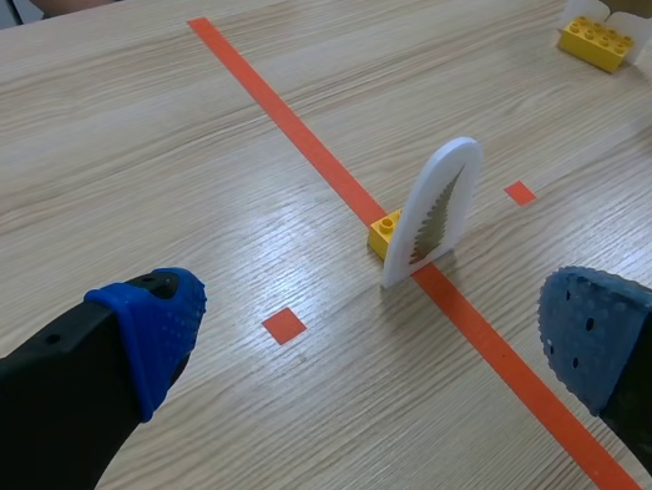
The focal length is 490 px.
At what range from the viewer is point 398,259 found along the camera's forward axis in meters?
0.300

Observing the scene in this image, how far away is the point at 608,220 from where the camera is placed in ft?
1.232

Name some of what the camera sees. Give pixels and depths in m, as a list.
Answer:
- yellow brick [595,45]: 0.489 m
- fern card [433,210]: 0.280 m

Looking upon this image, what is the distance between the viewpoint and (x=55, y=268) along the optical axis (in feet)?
1.027

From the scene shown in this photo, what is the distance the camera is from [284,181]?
371mm

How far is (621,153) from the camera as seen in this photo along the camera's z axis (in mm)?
423

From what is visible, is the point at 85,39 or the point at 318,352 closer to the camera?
the point at 318,352

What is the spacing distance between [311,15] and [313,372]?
0.381 m

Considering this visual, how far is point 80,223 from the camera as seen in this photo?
0.336 meters

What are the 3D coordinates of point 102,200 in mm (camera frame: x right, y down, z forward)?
(-157, -31, 349)

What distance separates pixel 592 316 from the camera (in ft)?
0.314

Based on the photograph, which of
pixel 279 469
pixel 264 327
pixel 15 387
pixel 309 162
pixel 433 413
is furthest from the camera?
pixel 309 162

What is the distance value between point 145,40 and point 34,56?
0.311 feet

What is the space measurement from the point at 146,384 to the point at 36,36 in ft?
1.558

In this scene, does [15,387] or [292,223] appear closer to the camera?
[15,387]

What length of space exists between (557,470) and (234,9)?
48.8 cm

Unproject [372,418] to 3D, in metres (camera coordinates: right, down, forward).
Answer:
(0.026, 0.098, 0.271)

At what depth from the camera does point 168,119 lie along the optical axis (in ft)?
1.321
